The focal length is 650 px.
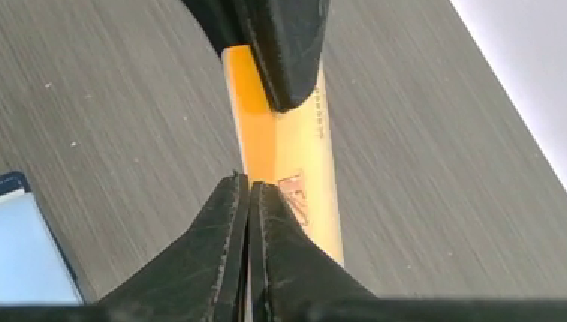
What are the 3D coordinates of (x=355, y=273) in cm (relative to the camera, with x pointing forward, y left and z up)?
(43.3, -4.7, -7.3)

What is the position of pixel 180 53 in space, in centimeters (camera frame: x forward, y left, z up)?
(40.9, 6.6, 6.9)

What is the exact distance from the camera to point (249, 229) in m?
0.112

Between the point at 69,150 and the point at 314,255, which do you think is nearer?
the point at 314,255

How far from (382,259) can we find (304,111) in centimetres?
30.9

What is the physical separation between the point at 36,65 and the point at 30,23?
0.026 metres

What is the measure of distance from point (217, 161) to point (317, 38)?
232 mm

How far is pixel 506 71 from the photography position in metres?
0.738

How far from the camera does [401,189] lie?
1.673 feet

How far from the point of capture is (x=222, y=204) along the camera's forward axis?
123mm

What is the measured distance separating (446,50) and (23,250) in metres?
0.510

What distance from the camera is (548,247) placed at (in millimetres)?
629

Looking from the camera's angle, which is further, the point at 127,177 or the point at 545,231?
the point at 545,231

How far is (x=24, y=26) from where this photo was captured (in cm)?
33.8

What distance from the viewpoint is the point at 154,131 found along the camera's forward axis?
369 mm

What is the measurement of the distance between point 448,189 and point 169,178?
0.280 meters

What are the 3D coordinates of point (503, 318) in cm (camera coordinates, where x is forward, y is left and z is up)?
(3.4, -1.1, -0.8)

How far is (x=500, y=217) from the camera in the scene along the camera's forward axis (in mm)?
592

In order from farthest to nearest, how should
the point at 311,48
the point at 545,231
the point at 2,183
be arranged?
the point at 545,231
the point at 2,183
the point at 311,48

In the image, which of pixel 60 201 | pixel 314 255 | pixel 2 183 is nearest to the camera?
pixel 314 255

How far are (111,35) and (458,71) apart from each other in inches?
15.93

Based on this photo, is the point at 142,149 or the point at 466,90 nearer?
the point at 142,149

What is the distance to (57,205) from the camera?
1.012 feet
